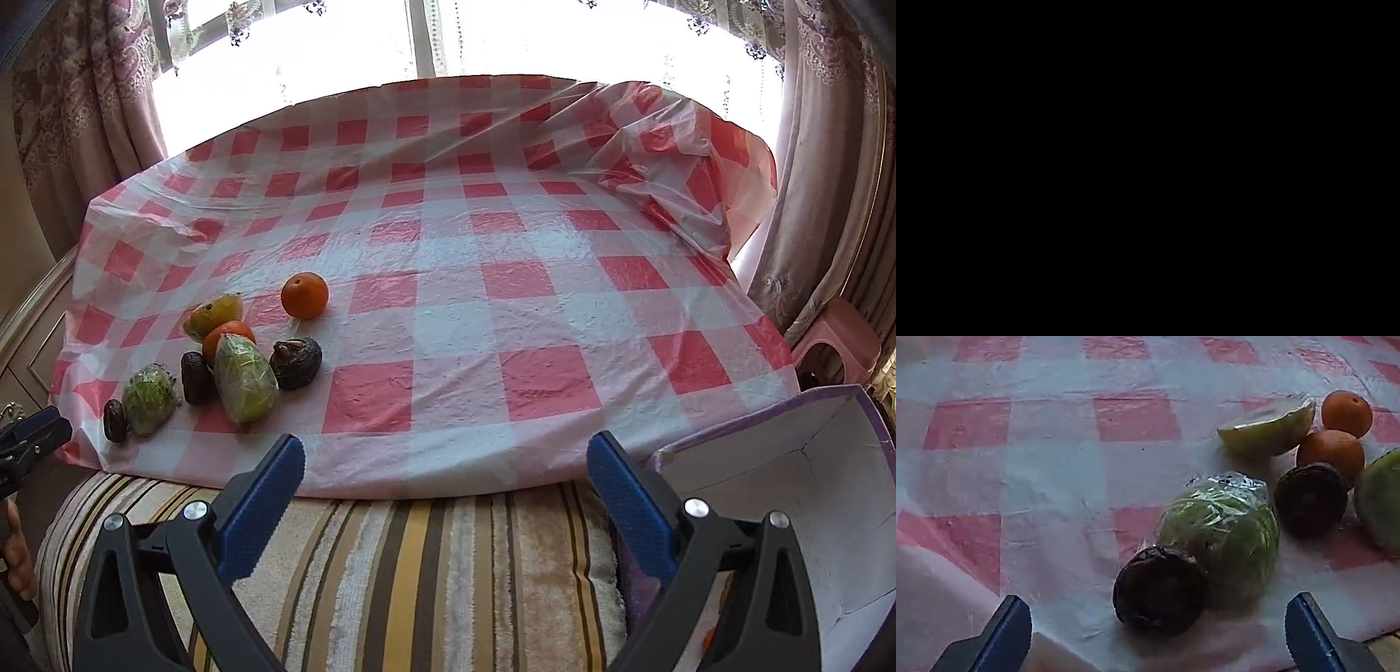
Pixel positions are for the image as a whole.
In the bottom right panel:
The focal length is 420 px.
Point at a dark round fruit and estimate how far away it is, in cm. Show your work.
Pixel: (1158, 593)
Edge pixels: (1127, 628), (1191, 561)
Size in pixels = sqrt((1191 - 1127)^2 + (628 - 561)^2) = 93 px
Real size: about 3.8 cm
Distance = focal length * real size / size in pixels = 420 * 3.8 / 93 = 17.2 cm
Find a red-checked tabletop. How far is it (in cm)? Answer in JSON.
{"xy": [1022, 350], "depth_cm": 33.1}
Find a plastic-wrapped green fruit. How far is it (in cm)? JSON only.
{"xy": [1219, 535], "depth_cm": 17.8}
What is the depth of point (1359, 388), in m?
0.387
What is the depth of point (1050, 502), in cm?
21.8
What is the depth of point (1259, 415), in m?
0.257
